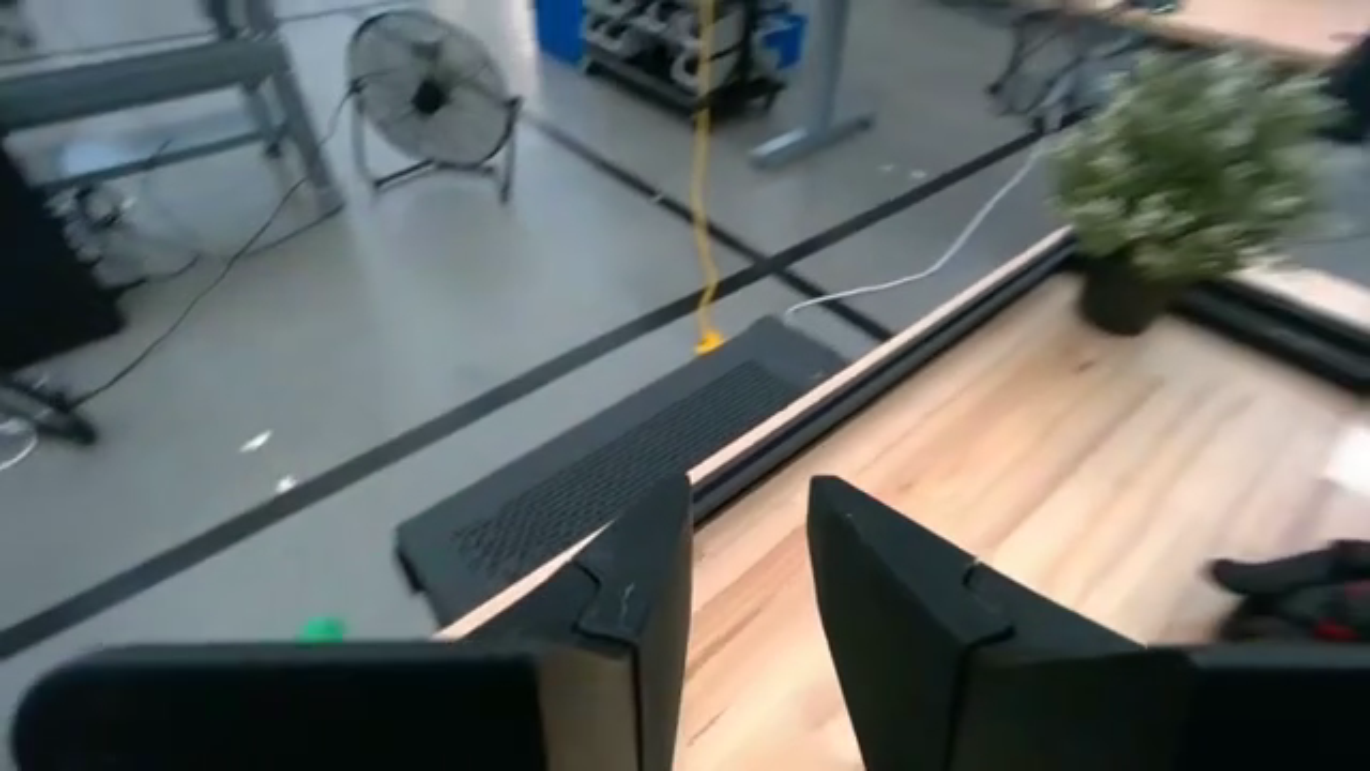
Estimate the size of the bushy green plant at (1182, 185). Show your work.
Actual span ≈ 15.8 cm
Edges: (1164, 279), (1208, 59)
Apparent span = √((1208 − 1164)² + (279 − 59)²) = 224 px
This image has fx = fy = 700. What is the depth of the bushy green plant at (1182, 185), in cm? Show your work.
Distance from the camera = focal length × actual span ÷ apparent span = 700 × 15.8 ÷ 224 = 49.4 cm
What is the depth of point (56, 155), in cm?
219.2
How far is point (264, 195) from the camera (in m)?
2.452
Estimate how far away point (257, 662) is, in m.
0.037
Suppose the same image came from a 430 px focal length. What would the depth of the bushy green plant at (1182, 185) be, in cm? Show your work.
Distance from the camera = focal length × actual span ÷ apparent span = 430 × 15.8 ÷ 224 = 30.3 cm
